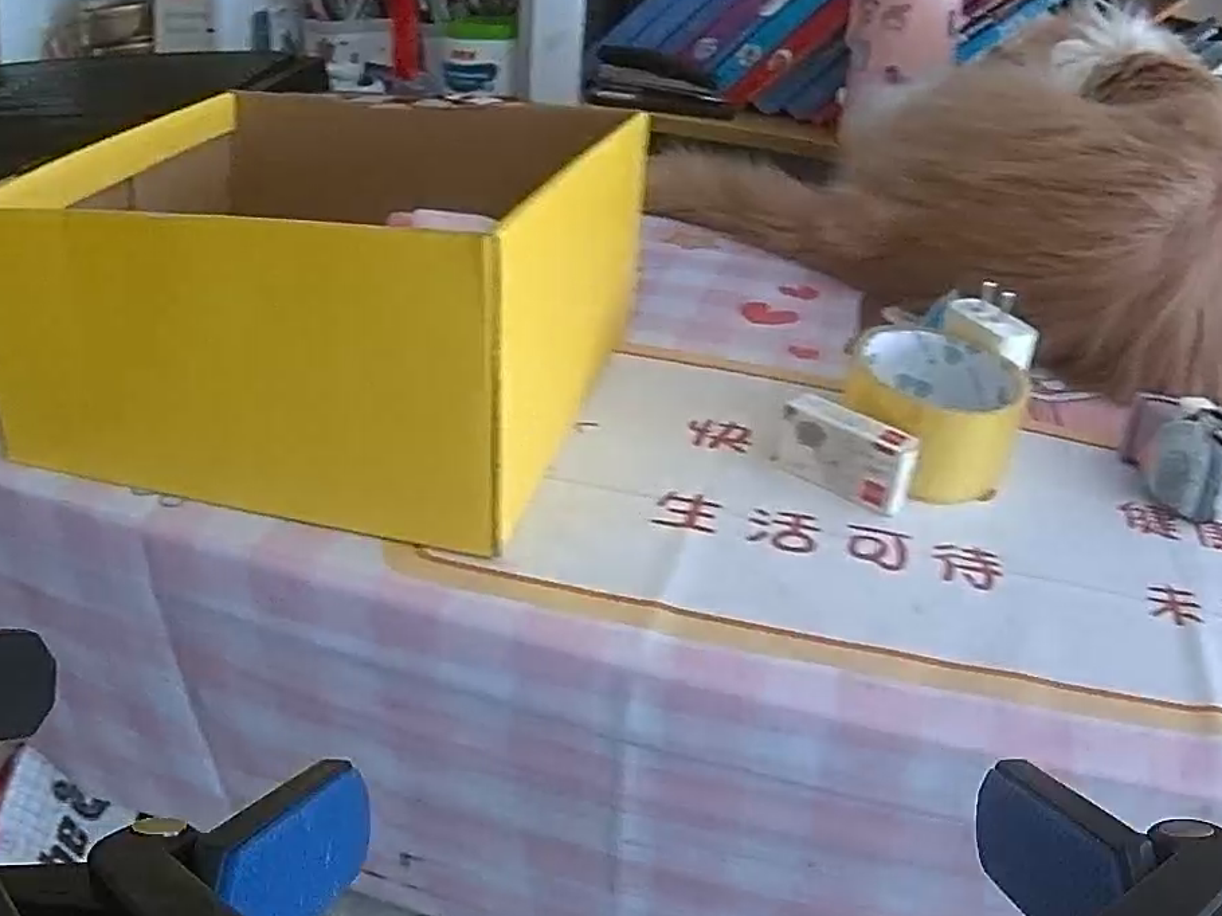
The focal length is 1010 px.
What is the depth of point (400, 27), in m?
0.796
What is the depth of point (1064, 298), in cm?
50.5
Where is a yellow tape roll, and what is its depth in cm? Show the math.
Position in the image: (909, 356)
Endpoints: (843, 393), (1016, 439)
Size in the image = √((1016 − 843)² + (439 − 393)²) = 179 px
Real size ≈ 7.5 cm
Depth = focal length × real size / size in the image = 1010 × 7.5 / 179 = 42.3 cm
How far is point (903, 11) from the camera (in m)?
0.693
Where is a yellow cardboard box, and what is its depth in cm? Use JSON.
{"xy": [185, 308], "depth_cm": 30.8}
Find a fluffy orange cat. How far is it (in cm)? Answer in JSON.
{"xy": [1089, 168], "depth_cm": 48.7}
